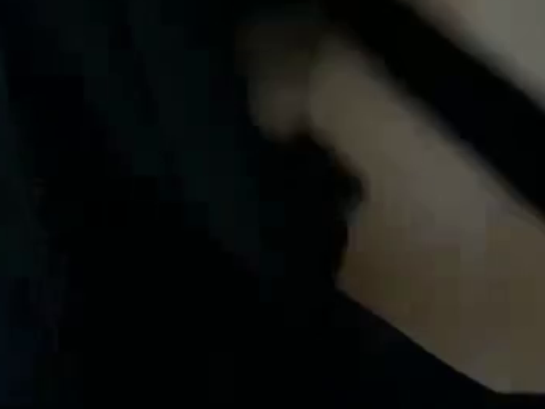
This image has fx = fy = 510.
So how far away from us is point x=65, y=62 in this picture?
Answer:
176 millimetres.
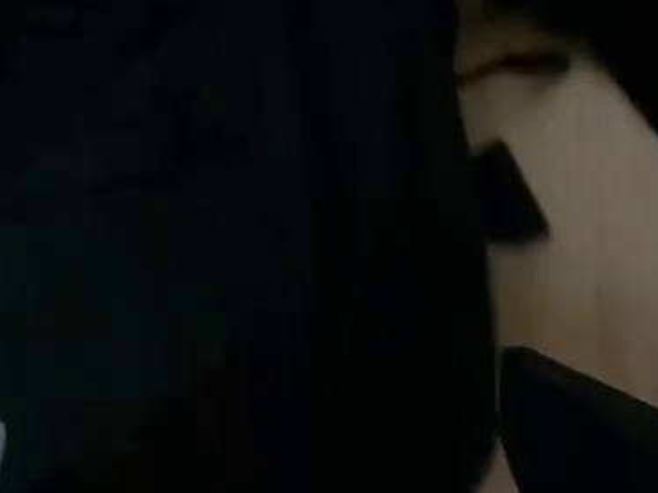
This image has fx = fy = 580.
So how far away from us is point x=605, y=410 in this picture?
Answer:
73 millimetres.
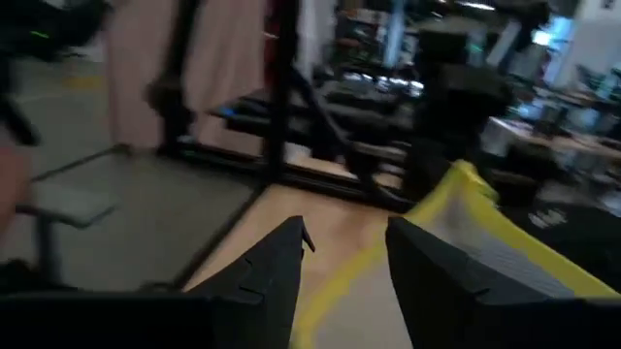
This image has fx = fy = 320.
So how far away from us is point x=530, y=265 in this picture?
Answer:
209 millimetres.
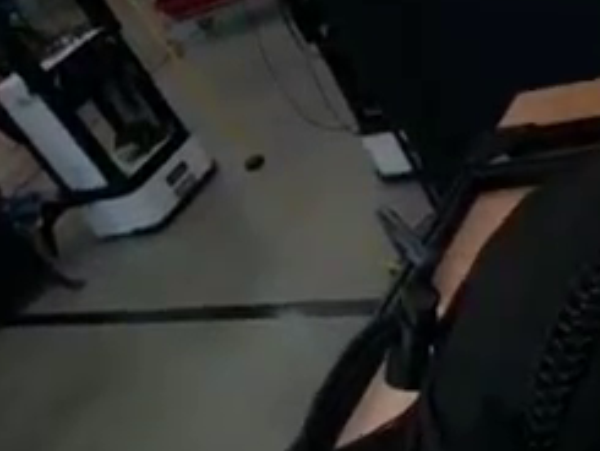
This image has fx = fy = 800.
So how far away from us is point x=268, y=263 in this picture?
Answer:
3035 millimetres.
